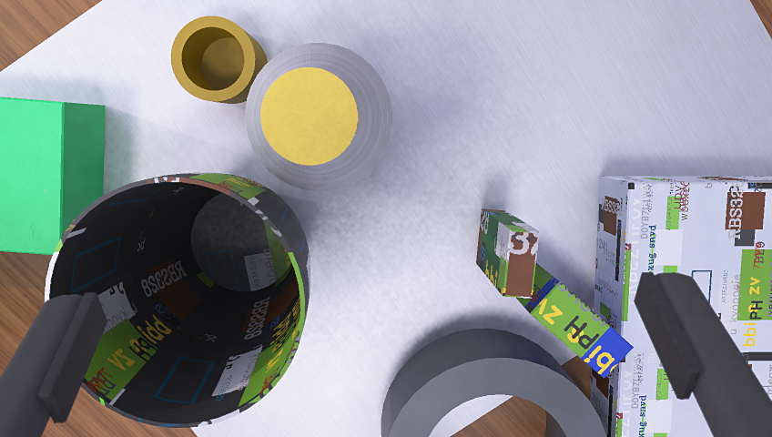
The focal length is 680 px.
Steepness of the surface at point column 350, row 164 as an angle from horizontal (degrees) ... 64
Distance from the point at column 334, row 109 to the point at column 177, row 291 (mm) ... 168
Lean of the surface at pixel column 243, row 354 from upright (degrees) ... 6
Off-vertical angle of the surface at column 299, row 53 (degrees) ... 26
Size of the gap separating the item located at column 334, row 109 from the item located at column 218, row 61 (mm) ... 12
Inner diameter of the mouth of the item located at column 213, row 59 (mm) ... 29
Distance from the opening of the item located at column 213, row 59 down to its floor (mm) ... 38
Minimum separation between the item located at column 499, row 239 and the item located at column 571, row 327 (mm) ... 9
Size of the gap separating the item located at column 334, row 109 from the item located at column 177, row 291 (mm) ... 9
